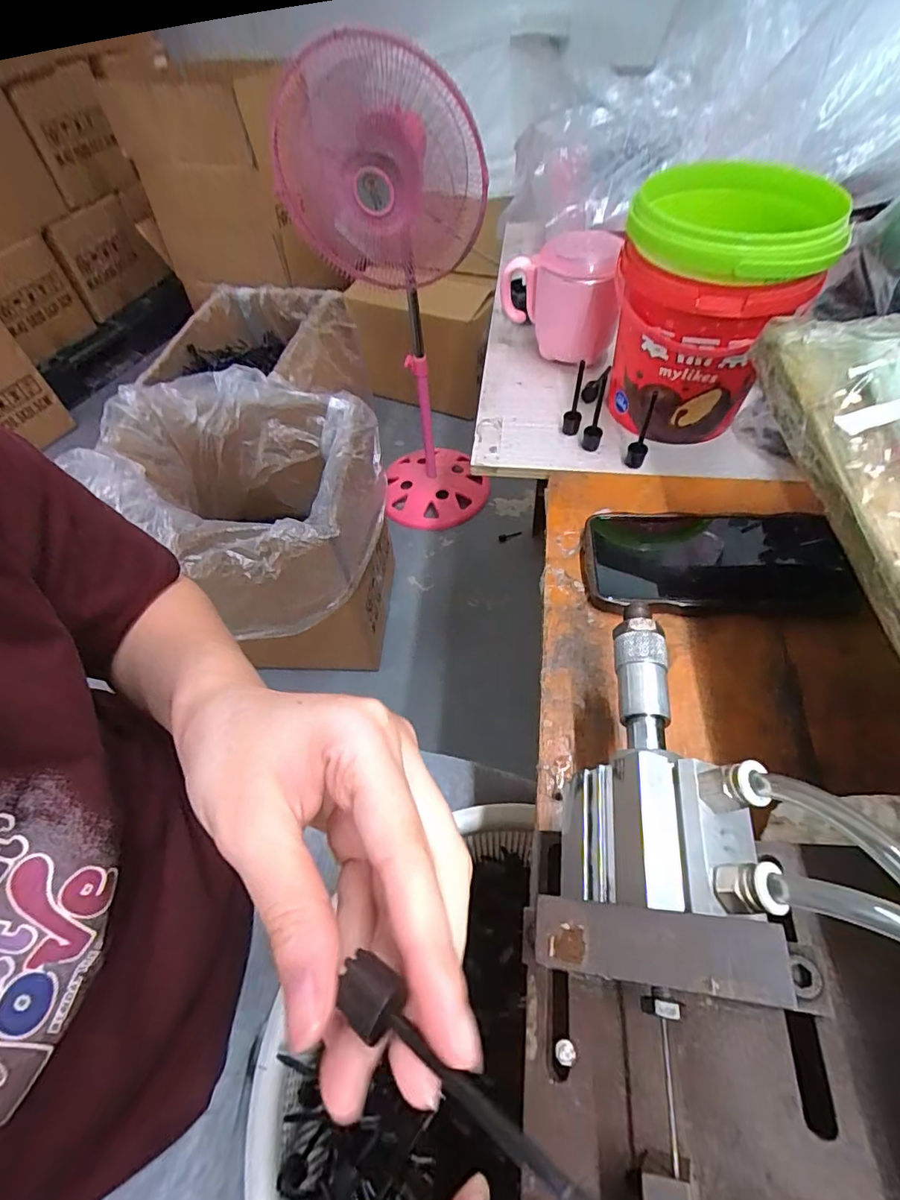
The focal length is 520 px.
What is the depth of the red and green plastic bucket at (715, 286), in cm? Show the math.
Opposite edges: (707, 161), (707, 442)
True size: about 21.3 cm
Apparent size = 442 - 161 = 281 px
Distance from the camera = focal length * true size / apparent size = 520 * 21.3 / 281 = 39.4 cm
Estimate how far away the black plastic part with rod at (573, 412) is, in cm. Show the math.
Opposite edges: (585, 363), (567, 436)
True size: about 6.1 cm
Apparent size = sqrt((585 - 567)^2 + (436 - 363)^2) = 75 px
Distance from the camera = focal length * true size / apparent size = 520 * 6.1 / 75 = 42.3 cm
